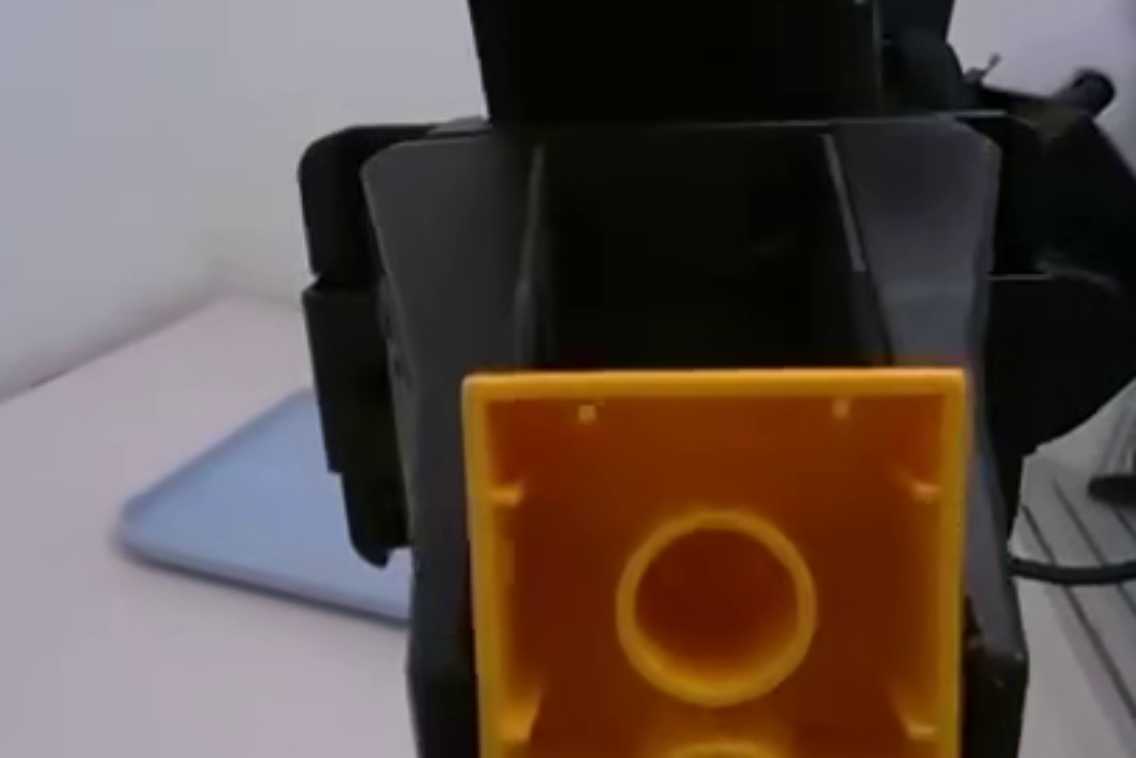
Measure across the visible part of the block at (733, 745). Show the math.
Actual size: about 3.4 cm
Opposite edges: (482, 745), (958, 745)
Size in the image = 958 - 482 = 476 px
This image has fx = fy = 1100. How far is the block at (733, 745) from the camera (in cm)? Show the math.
Distance = focal length * actual size / size in the image = 1100 * 3.4 / 476 = 7.9 cm
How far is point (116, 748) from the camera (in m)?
0.40
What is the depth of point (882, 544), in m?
0.08
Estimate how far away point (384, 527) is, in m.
0.16
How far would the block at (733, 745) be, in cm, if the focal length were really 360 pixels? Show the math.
Distance = focal length * actual size / size in the image = 360 * 3.4 / 476 = 2.6 cm
